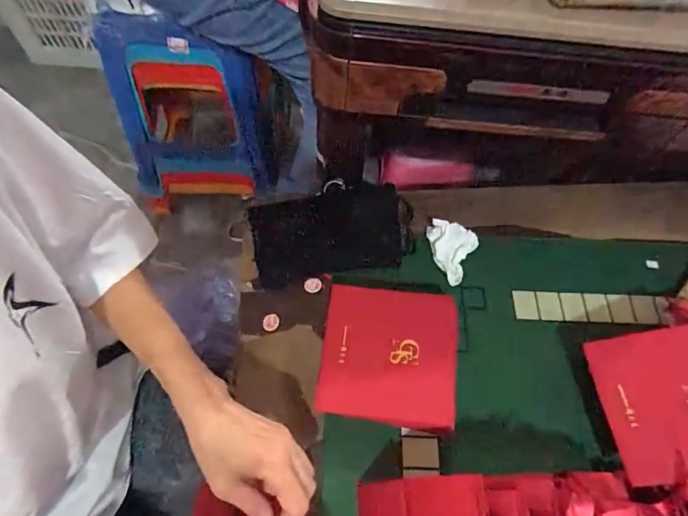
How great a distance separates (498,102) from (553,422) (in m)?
0.36

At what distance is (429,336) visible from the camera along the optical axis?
1.544ft

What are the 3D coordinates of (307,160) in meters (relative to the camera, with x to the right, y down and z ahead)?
(-0.084, -0.226, 1.006)

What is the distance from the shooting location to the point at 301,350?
0.51m

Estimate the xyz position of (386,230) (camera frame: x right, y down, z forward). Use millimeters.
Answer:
(57, -37, 586)

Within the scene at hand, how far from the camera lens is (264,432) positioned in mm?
370

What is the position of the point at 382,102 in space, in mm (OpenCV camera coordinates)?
(42, -174, 482)

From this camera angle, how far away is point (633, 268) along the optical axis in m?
0.57

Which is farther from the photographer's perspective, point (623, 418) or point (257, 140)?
point (257, 140)

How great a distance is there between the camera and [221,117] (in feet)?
3.04

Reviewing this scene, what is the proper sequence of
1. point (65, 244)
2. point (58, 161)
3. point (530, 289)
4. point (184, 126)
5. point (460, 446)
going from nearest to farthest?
point (58, 161) < point (65, 244) < point (460, 446) < point (530, 289) < point (184, 126)

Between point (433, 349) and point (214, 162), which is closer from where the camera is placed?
point (433, 349)

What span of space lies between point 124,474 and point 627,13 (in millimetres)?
692

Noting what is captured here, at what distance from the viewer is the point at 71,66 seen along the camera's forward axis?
1.44 meters

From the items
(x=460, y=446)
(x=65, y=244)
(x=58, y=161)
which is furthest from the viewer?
(x=460, y=446)

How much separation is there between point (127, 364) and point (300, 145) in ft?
2.03

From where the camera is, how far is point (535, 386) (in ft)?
1.69

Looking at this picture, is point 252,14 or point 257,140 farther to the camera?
point 257,140

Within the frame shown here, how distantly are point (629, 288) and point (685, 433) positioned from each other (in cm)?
20.0

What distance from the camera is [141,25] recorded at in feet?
2.45

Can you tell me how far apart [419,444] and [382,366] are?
13.6 cm

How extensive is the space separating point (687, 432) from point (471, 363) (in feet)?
0.70

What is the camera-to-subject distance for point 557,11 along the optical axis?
0.40 meters
